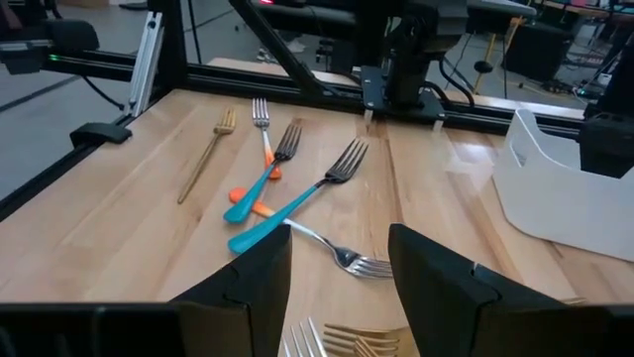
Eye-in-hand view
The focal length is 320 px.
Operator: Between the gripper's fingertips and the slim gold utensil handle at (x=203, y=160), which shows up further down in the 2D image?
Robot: The gripper's fingertips.
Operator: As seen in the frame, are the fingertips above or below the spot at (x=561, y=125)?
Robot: Below.
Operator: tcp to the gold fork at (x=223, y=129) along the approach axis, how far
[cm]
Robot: 30.6 cm.
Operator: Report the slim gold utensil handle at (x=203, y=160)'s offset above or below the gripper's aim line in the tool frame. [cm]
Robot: Down by 4.5 cm.
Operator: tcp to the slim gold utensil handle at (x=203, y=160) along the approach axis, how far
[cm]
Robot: 23.7 cm.
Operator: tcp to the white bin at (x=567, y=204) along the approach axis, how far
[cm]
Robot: 15.7 cm.
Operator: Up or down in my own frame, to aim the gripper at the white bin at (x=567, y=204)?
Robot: Down.
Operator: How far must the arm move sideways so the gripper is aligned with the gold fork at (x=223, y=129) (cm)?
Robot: Left by 12.6 cm.
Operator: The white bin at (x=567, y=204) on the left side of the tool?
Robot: No.
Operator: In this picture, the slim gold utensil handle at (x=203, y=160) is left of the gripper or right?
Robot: Left.
